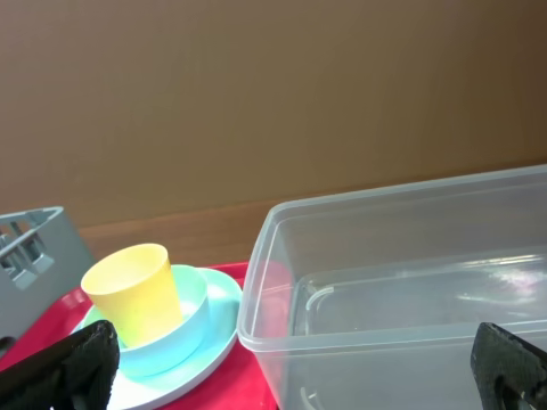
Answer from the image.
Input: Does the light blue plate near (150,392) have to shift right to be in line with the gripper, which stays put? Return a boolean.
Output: true
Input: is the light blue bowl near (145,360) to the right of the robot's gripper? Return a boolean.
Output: false
